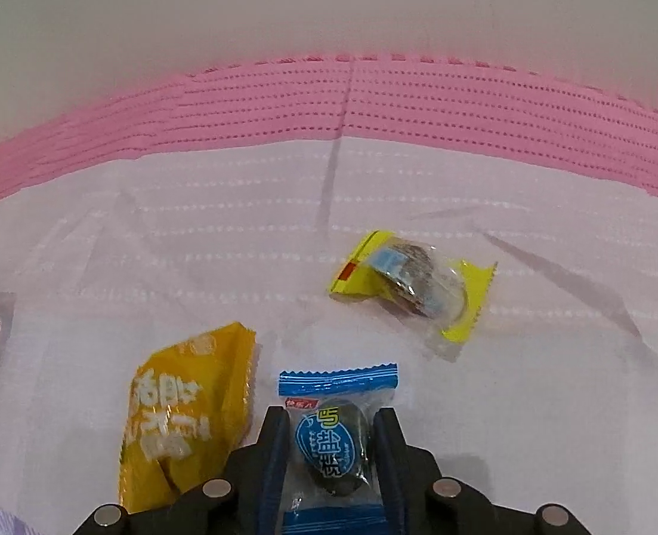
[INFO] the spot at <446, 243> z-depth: 0.17 m.
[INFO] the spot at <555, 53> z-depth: 0.27 m.
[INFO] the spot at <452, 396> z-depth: 0.13 m.
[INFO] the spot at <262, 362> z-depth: 0.14 m.
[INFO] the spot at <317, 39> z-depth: 0.30 m.
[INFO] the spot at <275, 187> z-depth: 0.21 m.
